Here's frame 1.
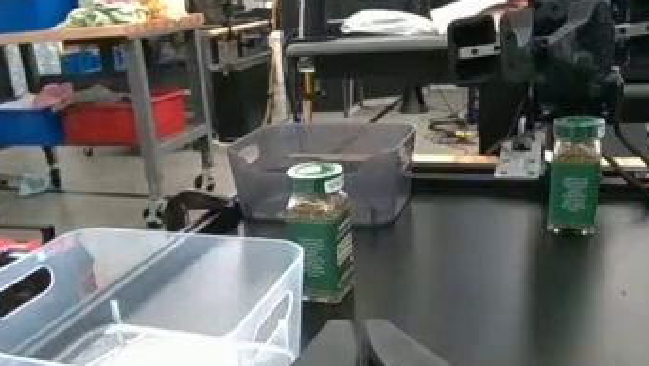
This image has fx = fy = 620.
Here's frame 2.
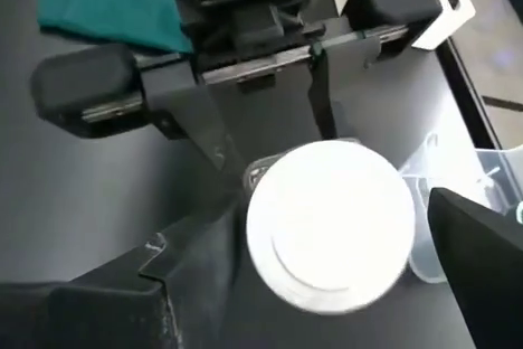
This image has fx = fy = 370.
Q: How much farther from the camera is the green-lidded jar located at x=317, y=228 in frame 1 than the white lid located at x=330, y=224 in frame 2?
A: 0.389 meters
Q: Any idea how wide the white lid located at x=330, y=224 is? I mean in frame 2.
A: 0.042 meters
